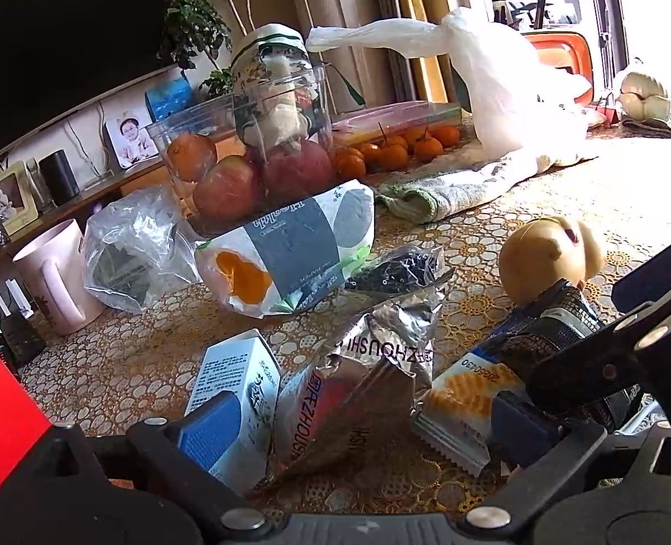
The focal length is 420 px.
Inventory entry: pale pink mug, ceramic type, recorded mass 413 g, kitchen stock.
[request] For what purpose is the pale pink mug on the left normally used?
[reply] It is normally used for drinking beverages such as tea or coffee.
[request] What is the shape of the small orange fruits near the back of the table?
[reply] Round, roughly spherical.
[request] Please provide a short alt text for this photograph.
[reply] A cluttered table with a patterned cover holds fruit, food packets and plastic bags, with gripper parts in the foreground.
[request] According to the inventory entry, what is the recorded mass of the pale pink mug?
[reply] The recorded mass of the pale pink mug is 413 g.
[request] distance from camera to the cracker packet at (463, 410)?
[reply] 156 millimetres.
